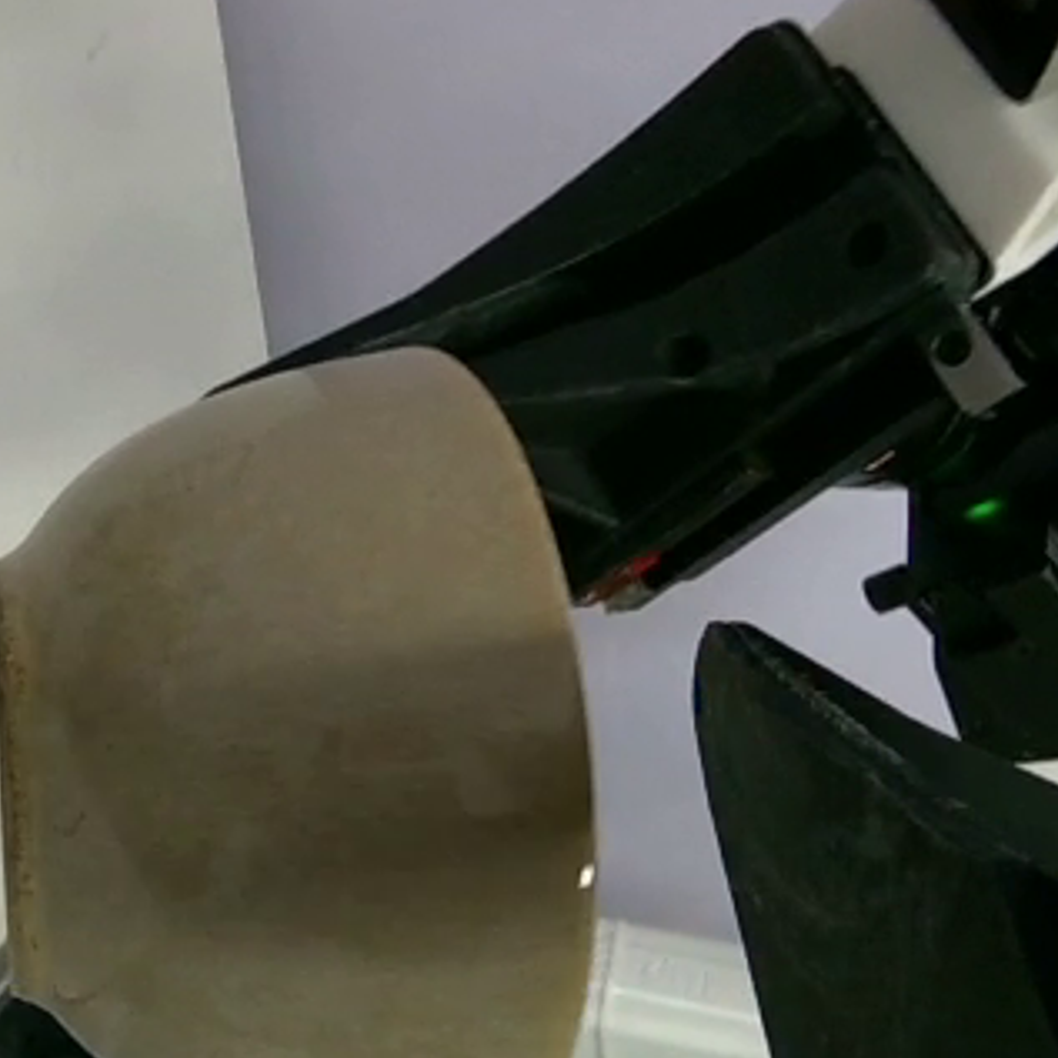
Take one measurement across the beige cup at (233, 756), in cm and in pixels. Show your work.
Actual size ≈ 6.9 cm
Edges: (0, 769), (584, 738)
Size in the image = √((584 − 0)² + (769 − 738)²) = 585 px
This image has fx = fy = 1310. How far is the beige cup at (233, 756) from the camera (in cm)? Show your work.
Distance from the camera = focal length × actual size / size in the image = 1310 × 6.9 / 585 = 15.5 cm
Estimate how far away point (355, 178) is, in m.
0.740
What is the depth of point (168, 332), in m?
0.639
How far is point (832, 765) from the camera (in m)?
0.105
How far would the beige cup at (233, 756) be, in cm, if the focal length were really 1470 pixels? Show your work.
Distance from the camera = focal length × actual size / size in the image = 1470 × 6.9 / 585 = 17.3 cm
